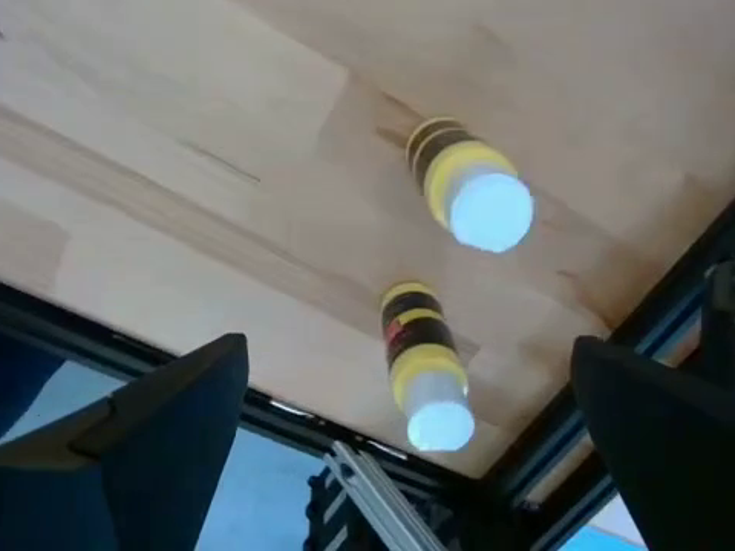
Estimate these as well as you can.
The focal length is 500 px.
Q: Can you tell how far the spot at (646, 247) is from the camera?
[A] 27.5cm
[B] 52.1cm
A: A
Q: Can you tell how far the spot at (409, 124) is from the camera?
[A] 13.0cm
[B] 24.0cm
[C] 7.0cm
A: B
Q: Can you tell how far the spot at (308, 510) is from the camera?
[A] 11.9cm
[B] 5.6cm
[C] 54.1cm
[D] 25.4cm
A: C
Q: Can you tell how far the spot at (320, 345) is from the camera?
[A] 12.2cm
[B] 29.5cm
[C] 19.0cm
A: B
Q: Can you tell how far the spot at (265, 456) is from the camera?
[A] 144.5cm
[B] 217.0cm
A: A
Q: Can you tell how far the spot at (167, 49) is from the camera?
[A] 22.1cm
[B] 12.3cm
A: A
